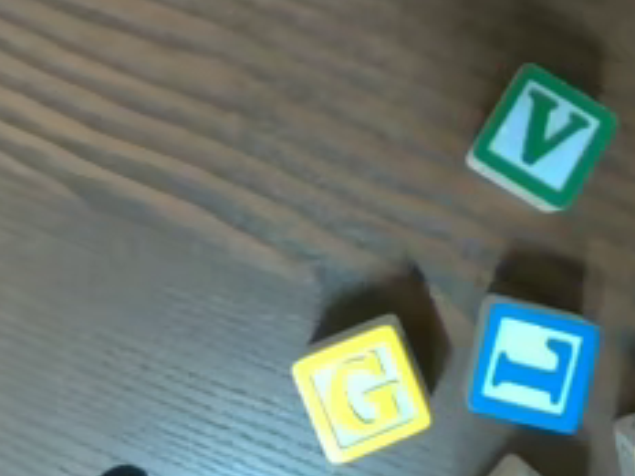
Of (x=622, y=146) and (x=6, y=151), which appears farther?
(x=6, y=151)

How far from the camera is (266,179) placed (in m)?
0.274

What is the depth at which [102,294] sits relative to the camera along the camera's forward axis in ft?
0.919

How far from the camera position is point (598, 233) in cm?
26.2

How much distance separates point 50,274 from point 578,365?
160 millimetres

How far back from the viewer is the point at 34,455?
283 mm

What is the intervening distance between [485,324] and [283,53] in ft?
0.338

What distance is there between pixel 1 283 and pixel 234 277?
0.234ft

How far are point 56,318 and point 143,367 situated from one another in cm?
3.1

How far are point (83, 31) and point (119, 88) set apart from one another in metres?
0.021

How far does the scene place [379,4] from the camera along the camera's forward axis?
269mm

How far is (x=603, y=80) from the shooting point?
261 millimetres

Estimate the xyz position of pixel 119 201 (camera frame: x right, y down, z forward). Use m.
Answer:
(-0.059, -0.012, 0.279)

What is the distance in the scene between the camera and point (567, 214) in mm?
263

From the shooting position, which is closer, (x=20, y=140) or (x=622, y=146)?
(x=622, y=146)

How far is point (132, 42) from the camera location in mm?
278

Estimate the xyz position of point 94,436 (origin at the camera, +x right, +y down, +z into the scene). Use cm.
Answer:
(-6.7, 6.0, 28.1)

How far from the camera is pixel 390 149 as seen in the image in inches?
10.60

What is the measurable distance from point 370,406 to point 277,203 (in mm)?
70

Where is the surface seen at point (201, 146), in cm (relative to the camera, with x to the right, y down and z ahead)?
(-3.4, -2.8, 27.6)
